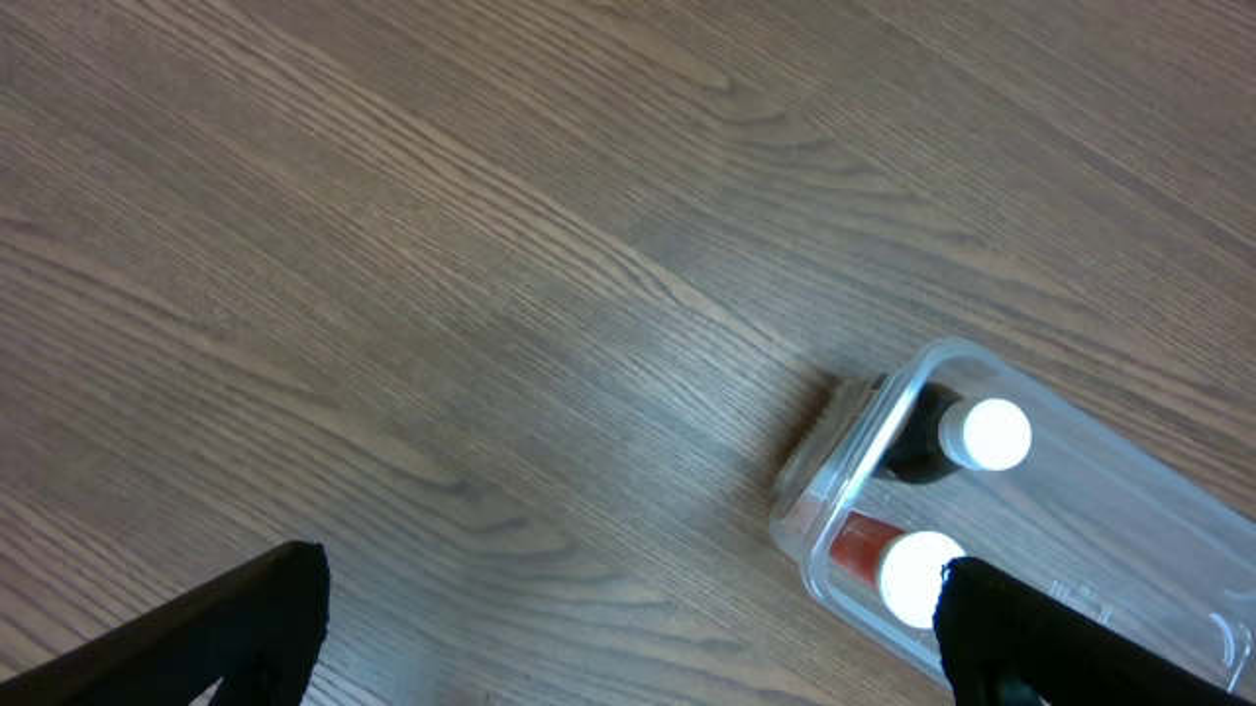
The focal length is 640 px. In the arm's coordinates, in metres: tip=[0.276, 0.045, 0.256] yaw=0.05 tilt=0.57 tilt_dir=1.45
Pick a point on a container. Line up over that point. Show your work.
Container: at (1088, 520)
Where the gripper would land: (577, 462)
Error right in the picture ≈ 0.308 m
Error up in the picture ≈ -0.034 m
Picture right, in the arm's axes = (cos(yaw), sin(yaw)) = (cos(0.05), sin(0.05)) = (0.999, 0.050)
Picture up, in the arm's axes = (-sin(yaw), cos(yaw)) = (-0.050, 0.999)
Move = error right · picture right + error up · picture up = 0.308 · (0.999, 0.050) + (-0.034) · (-0.050, 0.999) = (0.309, -0.019) m
New position = tip + move = (0.276, 0.045) + (0.309, -0.019) = (0.585, 0.026) m
Length of the move = √(0.309² + (-0.019)²) = 0.310 m
Lined up already (within 0.02 m)? 0.310 ≥ 0.02, so no
